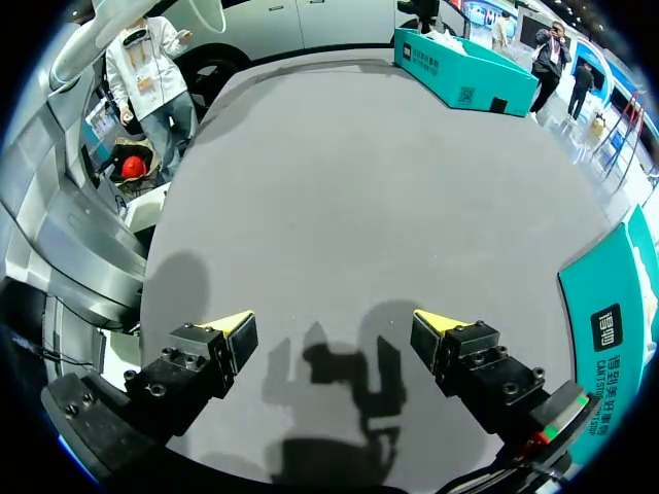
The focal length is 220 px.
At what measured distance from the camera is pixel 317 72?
1.747 feet

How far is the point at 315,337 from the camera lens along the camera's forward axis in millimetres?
199

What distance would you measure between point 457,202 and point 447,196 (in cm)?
1.7

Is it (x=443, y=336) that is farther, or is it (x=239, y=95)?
(x=239, y=95)

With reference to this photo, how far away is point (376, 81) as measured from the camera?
457 mm

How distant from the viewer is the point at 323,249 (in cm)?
24.5

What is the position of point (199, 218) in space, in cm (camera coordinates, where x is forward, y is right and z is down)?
(29.2, -20.5, -3.0)

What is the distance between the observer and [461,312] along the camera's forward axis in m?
0.190

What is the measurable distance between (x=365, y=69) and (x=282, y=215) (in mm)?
570

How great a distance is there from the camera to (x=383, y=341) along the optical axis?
190 mm

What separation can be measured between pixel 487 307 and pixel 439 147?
0.258m

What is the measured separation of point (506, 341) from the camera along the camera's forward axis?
0.163 m

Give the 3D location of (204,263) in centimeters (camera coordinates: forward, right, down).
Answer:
(25.3, -16.8, 3.4)

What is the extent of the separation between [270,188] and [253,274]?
0.128 meters

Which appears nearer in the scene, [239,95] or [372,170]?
[372,170]

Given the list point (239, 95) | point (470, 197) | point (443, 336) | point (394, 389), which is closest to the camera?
point (443, 336)

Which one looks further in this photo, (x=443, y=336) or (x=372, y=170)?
(x=372, y=170)

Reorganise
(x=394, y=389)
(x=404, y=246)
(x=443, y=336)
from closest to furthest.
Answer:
(x=443, y=336) < (x=394, y=389) < (x=404, y=246)

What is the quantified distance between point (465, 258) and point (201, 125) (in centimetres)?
65.8

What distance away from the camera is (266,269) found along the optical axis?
24.1 cm

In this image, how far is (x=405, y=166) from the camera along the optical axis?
11.55 inches

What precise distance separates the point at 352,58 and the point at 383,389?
0.917 meters

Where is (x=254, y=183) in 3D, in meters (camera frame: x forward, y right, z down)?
(0.310, -0.116, -0.083)
